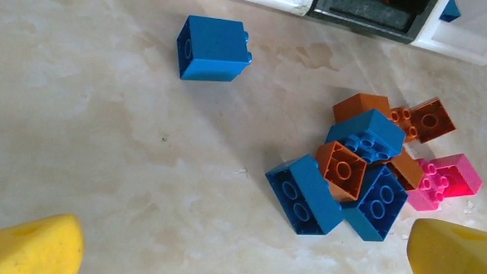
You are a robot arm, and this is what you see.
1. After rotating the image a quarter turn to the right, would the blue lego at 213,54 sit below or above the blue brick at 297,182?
Above.
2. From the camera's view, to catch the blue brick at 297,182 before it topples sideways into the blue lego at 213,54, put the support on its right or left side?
Left.
